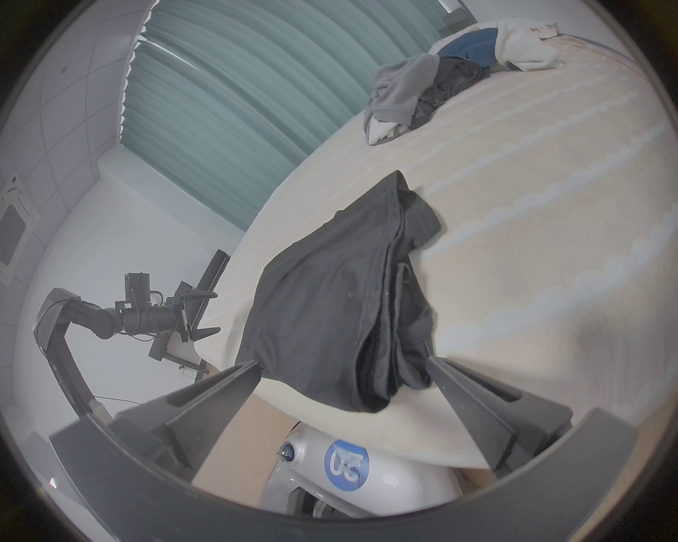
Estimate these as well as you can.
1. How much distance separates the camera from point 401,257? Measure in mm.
146 mm
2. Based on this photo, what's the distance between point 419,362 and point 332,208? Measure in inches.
12.0 in
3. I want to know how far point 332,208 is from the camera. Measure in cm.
34.0 cm
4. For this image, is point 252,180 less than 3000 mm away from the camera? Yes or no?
yes
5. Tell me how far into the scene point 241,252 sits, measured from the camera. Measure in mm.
928 mm
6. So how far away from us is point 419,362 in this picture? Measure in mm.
100 mm
